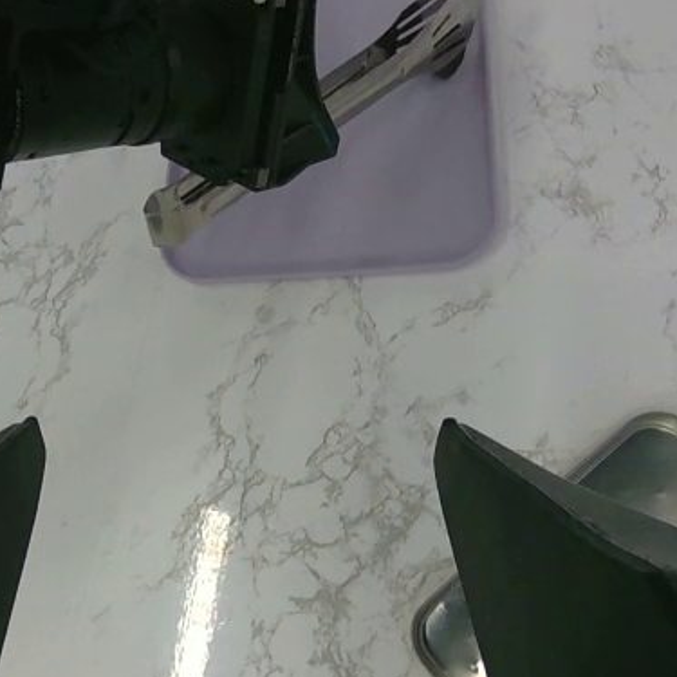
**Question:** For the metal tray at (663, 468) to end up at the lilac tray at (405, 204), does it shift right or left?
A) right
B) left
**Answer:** B) left

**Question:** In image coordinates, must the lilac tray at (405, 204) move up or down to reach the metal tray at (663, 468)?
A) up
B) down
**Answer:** B) down

